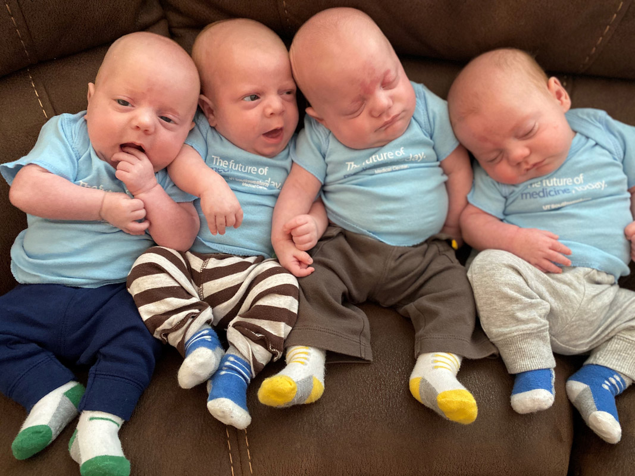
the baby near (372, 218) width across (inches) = 8.7
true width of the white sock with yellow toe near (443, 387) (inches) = 2.1
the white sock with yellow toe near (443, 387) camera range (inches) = 25.6
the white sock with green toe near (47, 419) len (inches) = 3.8
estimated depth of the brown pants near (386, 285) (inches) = 30.4
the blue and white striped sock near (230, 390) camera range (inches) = 25.7
